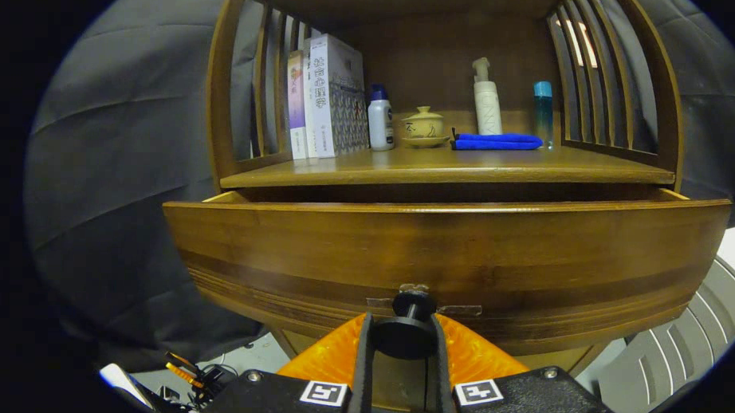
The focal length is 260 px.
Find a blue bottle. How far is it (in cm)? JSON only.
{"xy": [543, 112], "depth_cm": 39.9}
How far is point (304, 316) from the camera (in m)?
0.189
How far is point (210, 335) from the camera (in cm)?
73.9
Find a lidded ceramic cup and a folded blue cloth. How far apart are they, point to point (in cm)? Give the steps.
Lidded ceramic cup: pixel (423, 127), depth ≈ 42.6 cm
Folded blue cloth: pixel (497, 142), depth ≈ 36.6 cm
Gap in the image plane ≈ 11.7 cm
Depth gap = 42.6 - 36.6 = 6.0 cm
Straight-line distance = sqrt(gap in the image plane^2 + depth gap^2) = sqrt(11.7^2 + 6.0^2) = 13.1 cm
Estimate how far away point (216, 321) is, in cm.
76.9
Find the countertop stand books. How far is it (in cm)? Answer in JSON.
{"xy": [324, 97], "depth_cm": 37.2}
